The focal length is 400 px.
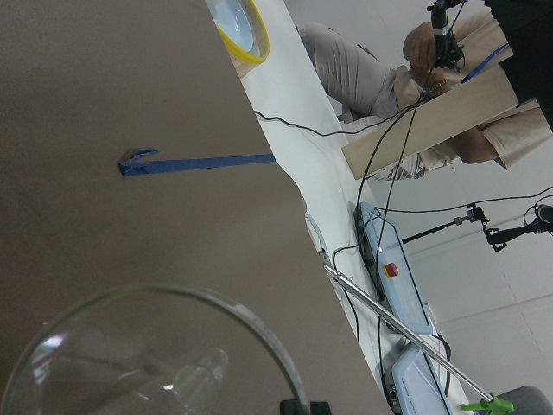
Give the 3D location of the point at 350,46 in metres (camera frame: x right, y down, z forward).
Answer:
(0.243, -0.542, 1.332)

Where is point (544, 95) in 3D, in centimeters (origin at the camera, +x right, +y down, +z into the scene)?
(55.6, -23.7, 83.0)

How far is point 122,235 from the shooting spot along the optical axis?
248 mm

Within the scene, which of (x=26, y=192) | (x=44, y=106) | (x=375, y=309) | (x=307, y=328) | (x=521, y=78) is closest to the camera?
(x=26, y=192)

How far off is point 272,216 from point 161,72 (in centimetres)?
16.9

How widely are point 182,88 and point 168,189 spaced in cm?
11.7

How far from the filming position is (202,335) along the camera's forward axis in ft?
0.832

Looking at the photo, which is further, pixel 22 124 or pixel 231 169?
pixel 231 169

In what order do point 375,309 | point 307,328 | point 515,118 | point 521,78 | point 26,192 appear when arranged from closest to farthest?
1. point 26,192
2. point 307,328
3. point 375,309
4. point 521,78
5. point 515,118

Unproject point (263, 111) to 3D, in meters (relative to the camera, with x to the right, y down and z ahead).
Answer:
(-0.024, -0.182, 0.746)

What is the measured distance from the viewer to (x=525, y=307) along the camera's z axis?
2137 mm

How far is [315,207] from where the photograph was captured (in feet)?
2.528

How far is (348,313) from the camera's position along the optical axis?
0.706m

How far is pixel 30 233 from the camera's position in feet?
0.662

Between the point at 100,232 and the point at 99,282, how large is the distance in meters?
0.031

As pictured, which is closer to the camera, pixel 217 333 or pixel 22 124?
pixel 22 124

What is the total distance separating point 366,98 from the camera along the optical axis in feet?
4.611

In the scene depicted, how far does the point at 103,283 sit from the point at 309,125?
2.488 ft

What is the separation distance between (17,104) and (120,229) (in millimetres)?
90

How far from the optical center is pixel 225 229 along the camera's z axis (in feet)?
1.101

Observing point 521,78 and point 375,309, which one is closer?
point 375,309

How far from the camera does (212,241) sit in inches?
12.38

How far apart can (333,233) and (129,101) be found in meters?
0.550
